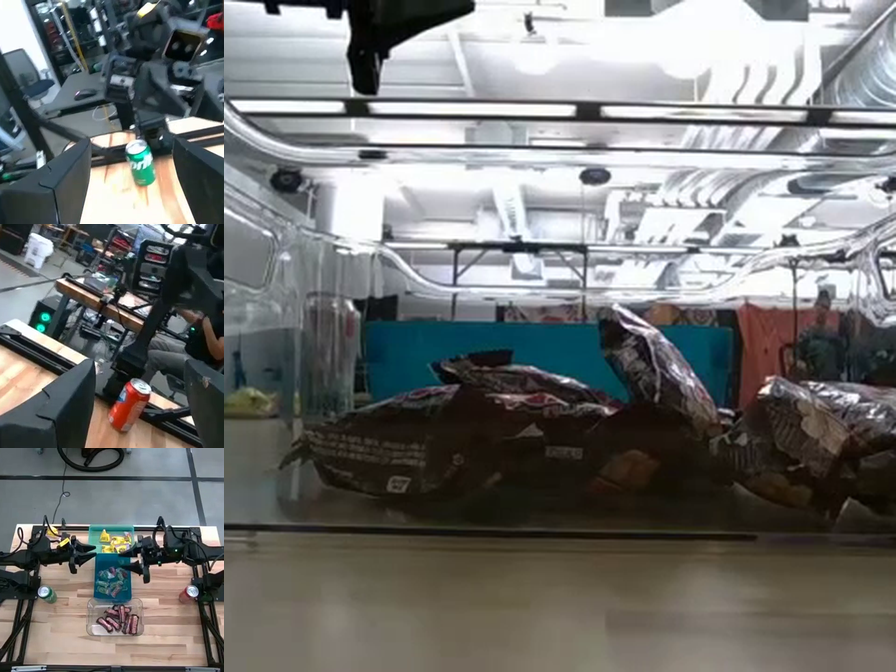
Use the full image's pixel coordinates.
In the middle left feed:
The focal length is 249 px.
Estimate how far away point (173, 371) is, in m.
2.05
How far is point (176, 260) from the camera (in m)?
0.24
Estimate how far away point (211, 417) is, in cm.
8.1
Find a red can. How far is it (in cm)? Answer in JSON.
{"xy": [128, 405], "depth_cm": 57.4}
